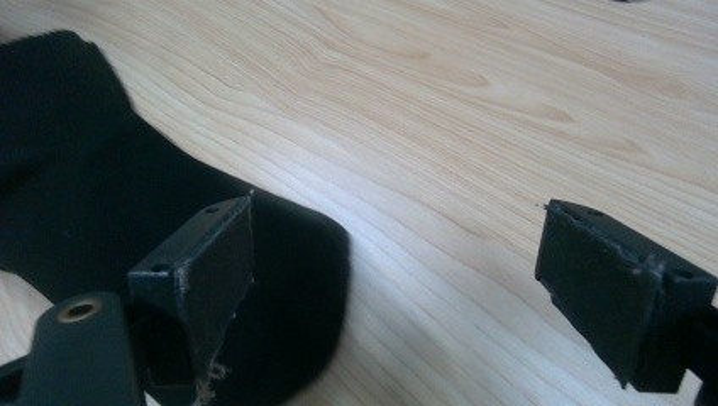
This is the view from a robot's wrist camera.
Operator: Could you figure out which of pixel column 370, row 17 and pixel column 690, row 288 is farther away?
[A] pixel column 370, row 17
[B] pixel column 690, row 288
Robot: A
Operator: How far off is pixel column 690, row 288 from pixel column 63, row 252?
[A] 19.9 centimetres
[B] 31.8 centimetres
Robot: A
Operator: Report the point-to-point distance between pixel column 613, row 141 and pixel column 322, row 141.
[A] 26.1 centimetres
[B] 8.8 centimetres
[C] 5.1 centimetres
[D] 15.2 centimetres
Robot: D
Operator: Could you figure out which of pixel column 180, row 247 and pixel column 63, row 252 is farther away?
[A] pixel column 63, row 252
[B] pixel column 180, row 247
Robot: A
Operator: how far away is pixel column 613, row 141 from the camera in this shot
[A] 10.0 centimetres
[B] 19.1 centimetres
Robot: B
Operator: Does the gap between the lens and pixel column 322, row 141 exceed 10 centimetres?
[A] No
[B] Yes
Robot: B
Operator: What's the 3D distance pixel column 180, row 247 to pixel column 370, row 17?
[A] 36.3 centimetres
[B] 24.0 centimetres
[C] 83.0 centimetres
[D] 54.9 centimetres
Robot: B
